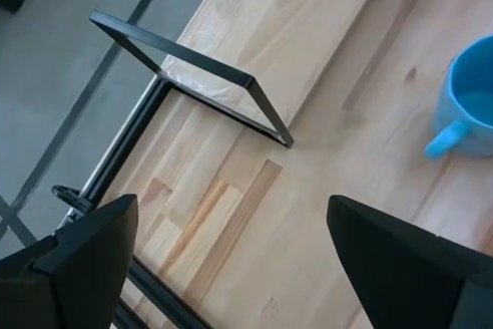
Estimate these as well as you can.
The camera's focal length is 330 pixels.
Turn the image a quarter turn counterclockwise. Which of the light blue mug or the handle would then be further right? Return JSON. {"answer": "the handle"}
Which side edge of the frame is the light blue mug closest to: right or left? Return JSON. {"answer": "right"}
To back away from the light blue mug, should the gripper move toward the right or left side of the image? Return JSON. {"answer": "left"}
